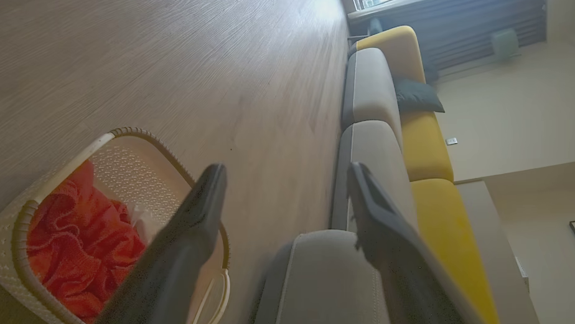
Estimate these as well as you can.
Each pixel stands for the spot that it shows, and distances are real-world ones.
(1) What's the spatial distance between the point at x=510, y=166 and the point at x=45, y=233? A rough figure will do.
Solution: 113 in
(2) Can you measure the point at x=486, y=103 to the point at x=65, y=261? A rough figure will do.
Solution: 141 in
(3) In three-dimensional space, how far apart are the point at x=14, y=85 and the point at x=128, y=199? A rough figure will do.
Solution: 9 in
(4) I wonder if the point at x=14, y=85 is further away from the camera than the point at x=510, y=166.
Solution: no
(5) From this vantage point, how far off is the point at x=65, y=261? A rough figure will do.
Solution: 15 in
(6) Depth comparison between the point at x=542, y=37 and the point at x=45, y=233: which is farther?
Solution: the point at x=542, y=37
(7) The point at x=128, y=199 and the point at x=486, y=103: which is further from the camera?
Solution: the point at x=486, y=103
